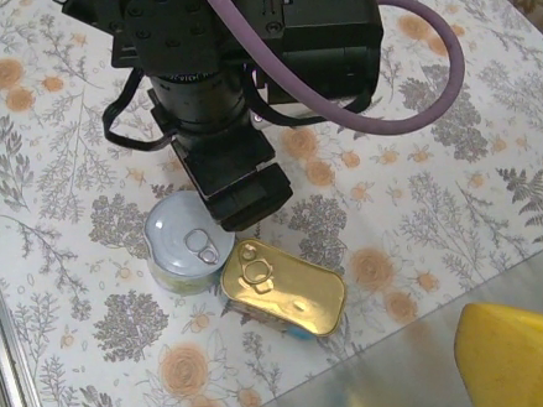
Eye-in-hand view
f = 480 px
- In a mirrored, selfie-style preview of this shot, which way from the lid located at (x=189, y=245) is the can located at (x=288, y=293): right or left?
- left
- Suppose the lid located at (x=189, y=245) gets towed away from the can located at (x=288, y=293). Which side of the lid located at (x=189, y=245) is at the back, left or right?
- right
